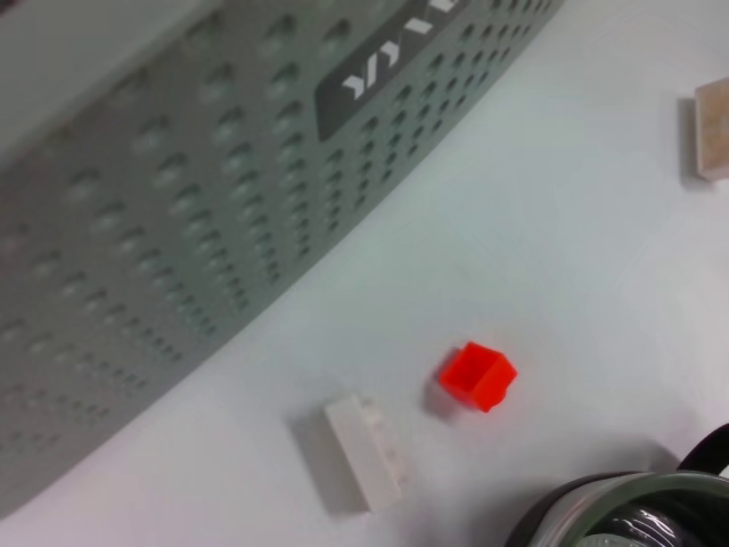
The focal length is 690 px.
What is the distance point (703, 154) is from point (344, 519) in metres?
0.16

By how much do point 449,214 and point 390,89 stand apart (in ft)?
0.30

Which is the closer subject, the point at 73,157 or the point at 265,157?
the point at 73,157

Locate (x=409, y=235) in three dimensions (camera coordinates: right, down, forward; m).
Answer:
(0.017, -0.014, 0.221)

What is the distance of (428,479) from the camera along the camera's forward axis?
202 millimetres

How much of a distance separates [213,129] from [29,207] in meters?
0.03

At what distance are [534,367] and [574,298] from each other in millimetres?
26

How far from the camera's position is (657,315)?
0.22 metres

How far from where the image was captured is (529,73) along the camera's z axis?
0.787ft

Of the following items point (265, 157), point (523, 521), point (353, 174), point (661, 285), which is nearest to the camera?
point (265, 157)

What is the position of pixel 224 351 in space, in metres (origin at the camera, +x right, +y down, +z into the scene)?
(-0.039, 0.022, 0.208)

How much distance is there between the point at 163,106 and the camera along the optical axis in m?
0.08

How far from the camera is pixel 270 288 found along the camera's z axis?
18.5 cm

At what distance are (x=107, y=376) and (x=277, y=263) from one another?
4.8 centimetres

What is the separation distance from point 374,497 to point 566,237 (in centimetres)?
10.3

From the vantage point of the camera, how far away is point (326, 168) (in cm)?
14.2

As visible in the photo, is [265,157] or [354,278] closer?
[265,157]

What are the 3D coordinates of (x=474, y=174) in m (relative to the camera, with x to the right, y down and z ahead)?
(0.039, -0.034, 0.228)

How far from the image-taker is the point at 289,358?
0.683ft

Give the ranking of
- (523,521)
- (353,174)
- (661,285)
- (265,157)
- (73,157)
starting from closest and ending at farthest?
(73,157) < (265,157) < (353,174) < (523,521) < (661,285)

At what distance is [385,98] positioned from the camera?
13.9cm

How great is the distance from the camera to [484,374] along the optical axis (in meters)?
0.20
